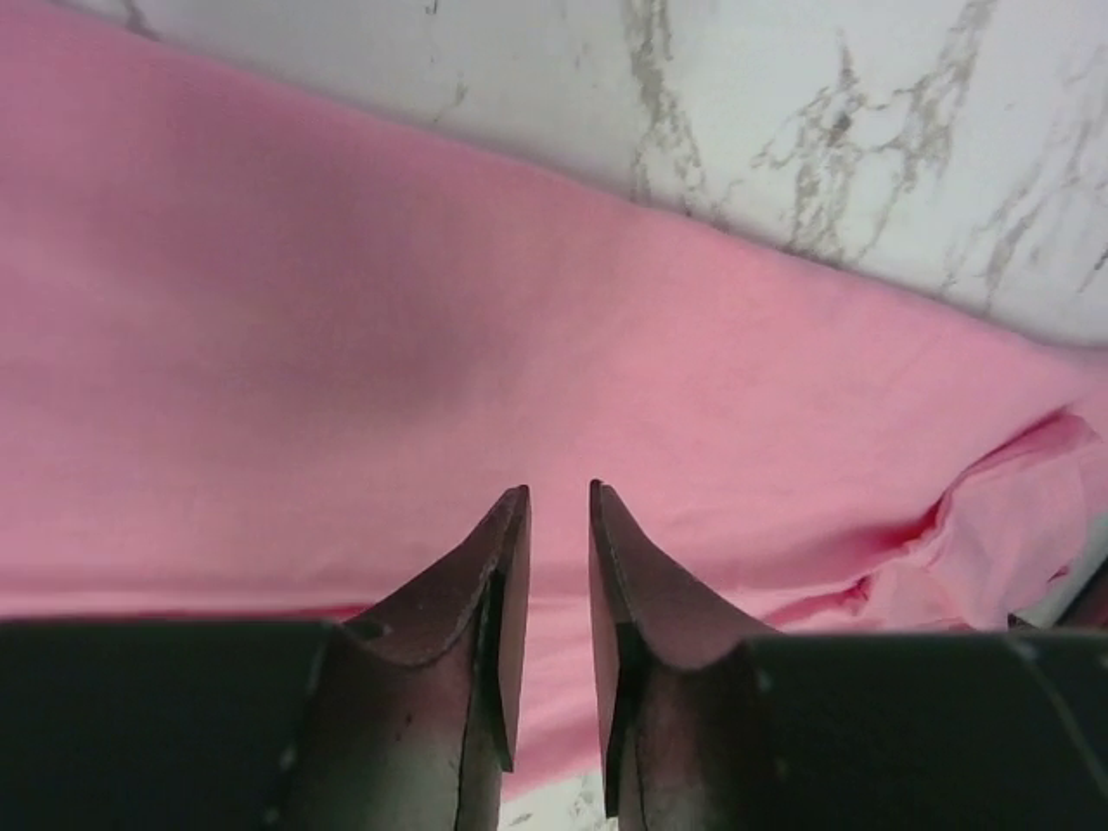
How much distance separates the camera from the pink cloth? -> 0.138 meters
